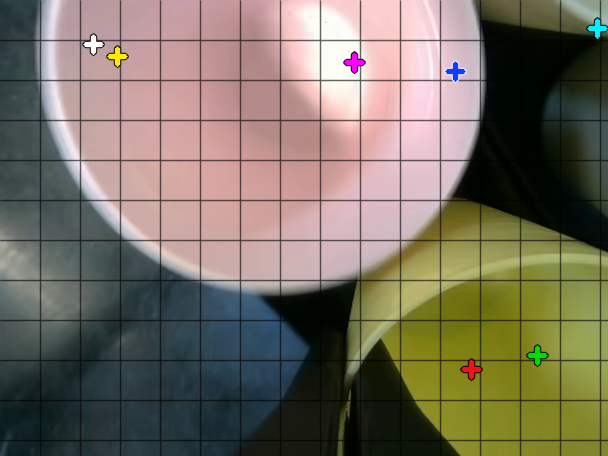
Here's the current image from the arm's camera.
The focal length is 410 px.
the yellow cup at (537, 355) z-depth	12.7 centimeters.
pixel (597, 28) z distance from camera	7.5 centimeters.
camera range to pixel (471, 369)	14.0 centimeters.
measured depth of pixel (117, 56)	7.9 centimeters.
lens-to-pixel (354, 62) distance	12.9 centimeters.
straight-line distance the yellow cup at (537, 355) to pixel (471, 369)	2.3 centimeters.
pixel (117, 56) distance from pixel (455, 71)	6.3 centimeters.
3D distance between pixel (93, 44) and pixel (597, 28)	9.3 centimeters.
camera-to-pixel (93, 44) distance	7.5 centimeters.
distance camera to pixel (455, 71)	7.3 centimeters.
